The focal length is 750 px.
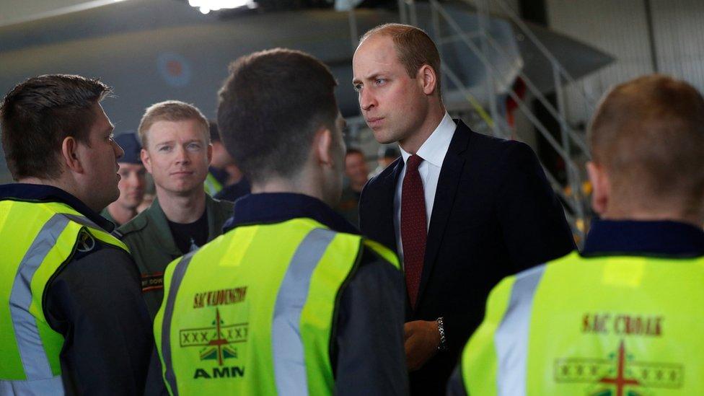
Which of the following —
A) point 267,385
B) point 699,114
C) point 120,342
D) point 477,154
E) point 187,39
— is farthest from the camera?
point 187,39

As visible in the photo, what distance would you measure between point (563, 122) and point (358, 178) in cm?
247

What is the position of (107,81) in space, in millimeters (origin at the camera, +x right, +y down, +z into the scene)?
(-2224, -1058, 6828)

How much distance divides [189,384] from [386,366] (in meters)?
0.45

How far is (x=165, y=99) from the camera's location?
697 cm

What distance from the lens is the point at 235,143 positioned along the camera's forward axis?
5.47 feet

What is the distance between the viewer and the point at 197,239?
10.5 feet

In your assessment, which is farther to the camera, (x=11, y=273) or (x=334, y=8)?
(x=334, y=8)

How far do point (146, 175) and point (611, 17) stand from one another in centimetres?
1651

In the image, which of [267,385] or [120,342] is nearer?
[267,385]

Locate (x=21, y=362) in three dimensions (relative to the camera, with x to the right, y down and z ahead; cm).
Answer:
(-91, 45, 207)

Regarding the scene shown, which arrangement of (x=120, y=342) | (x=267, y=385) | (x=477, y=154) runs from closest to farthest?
(x=267, y=385), (x=120, y=342), (x=477, y=154)

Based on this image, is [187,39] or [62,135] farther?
[187,39]

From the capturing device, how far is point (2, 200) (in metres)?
2.20

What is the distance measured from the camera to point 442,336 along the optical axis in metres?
2.22

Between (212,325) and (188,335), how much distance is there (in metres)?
0.07

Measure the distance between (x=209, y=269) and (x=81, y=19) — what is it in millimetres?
5947

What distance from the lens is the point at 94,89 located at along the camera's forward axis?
7.52 feet

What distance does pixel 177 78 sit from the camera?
23.4 ft

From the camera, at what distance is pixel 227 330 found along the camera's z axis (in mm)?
1586

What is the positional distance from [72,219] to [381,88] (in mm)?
1052

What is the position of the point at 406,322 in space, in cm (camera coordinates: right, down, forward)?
(17, 38, 232)

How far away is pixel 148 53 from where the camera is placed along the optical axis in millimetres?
6914
